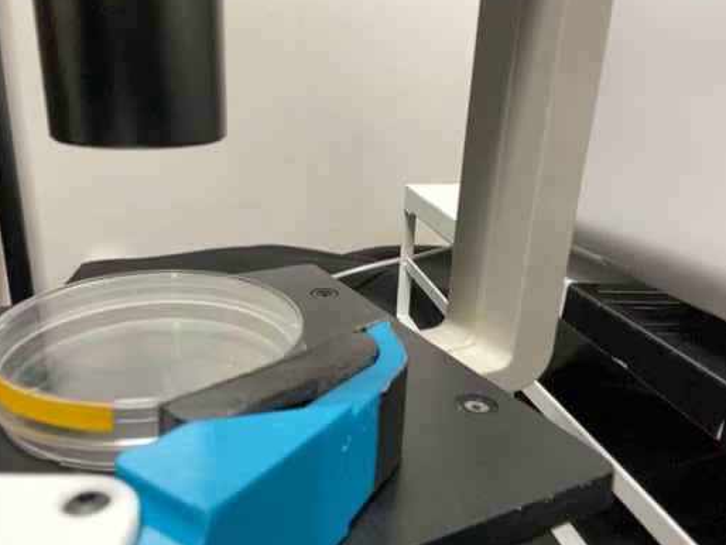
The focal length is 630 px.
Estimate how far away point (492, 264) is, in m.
0.24
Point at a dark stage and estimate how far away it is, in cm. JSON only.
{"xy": [475, 468], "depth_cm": 16.6}
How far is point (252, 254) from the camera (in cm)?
96.9
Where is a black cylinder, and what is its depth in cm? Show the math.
Pixel: (132, 43)
Endpoints: (39, 45), (222, 39)
Size in pixels = √((222 - 39)² + (45 - 39)²) = 183 px
True size ≈ 4.0 cm
Depth = focal length × true size / size in pixels = 630 × 4.0 / 183 = 13.8 cm
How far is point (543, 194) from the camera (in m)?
0.22
